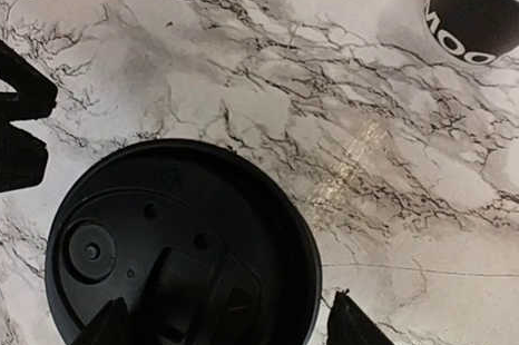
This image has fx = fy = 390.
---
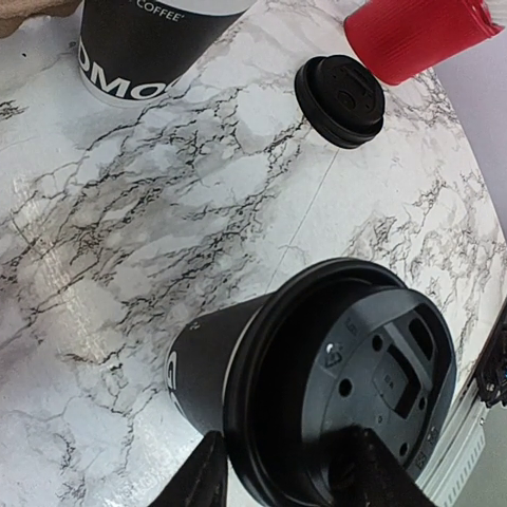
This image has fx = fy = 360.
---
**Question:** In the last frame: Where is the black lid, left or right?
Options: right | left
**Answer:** right

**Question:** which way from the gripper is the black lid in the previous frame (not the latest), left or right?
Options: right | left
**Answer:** left

